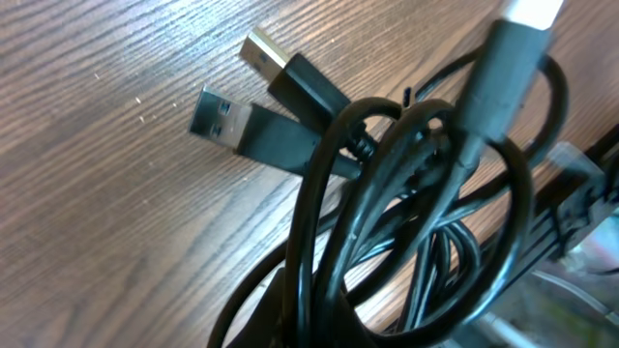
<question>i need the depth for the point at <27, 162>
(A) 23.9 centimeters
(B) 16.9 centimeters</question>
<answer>B</answer>
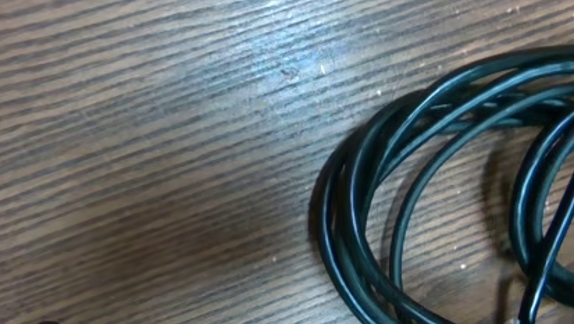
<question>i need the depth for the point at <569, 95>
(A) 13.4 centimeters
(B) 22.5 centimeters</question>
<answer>A</answer>
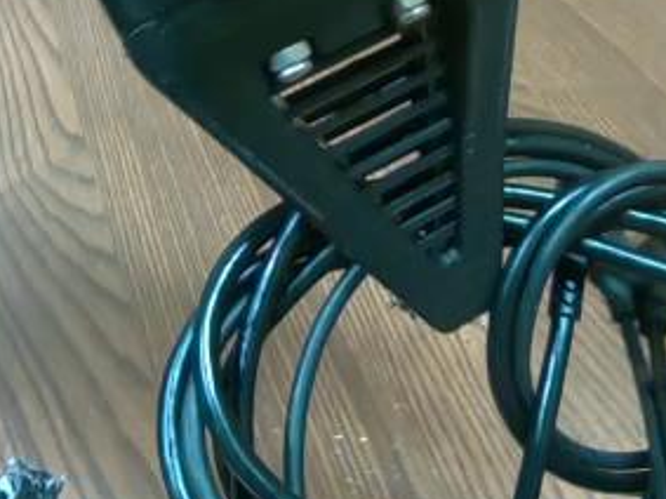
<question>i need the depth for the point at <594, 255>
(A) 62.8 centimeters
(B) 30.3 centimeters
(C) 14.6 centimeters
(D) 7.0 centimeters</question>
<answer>C</answer>
